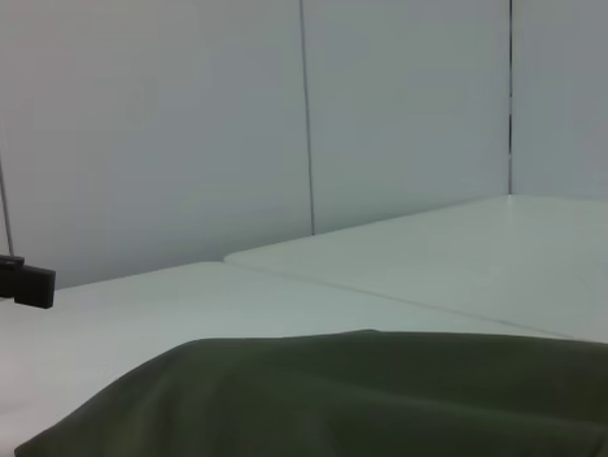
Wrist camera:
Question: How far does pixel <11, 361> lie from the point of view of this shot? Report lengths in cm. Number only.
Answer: 60.7

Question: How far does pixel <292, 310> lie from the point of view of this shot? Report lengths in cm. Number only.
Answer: 69.9

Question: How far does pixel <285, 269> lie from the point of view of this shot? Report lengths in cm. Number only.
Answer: 87.3

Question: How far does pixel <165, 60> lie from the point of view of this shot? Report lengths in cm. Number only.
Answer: 93.9

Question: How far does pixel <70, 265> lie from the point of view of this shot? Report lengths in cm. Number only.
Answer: 89.9

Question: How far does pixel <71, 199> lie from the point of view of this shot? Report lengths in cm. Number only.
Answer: 89.3

